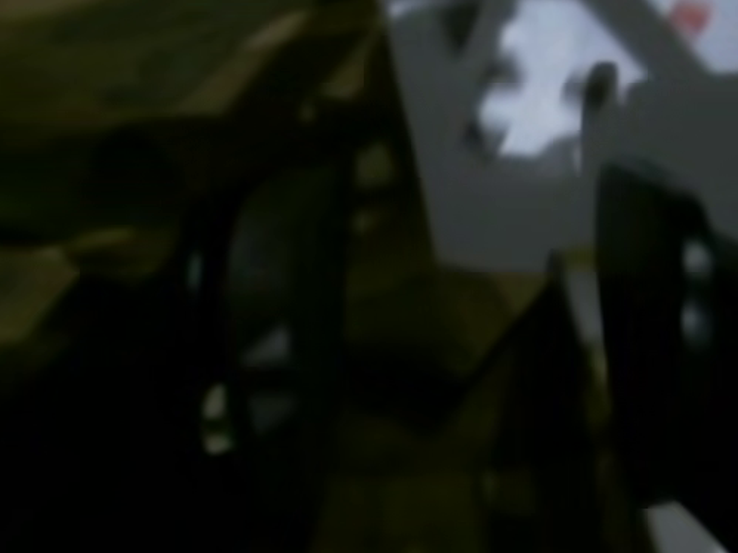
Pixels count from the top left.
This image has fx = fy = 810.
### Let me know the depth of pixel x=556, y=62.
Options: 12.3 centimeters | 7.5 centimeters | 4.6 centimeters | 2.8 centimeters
12.3 centimeters

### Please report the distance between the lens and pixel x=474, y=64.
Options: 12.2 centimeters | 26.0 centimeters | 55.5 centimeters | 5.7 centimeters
12.2 centimeters

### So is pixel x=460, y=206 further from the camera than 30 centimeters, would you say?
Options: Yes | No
No

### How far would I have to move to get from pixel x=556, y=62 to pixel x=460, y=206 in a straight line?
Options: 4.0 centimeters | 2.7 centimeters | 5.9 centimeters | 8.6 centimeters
2.7 centimeters

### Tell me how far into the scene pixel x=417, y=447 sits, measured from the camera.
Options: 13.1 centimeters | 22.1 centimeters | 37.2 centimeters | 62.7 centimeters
13.1 centimeters

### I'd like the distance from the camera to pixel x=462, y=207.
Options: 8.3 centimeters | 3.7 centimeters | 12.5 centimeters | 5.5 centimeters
12.5 centimeters

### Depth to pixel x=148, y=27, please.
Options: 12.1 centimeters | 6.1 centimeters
12.1 centimeters

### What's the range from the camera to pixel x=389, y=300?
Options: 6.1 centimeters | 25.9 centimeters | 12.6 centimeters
12.6 centimeters

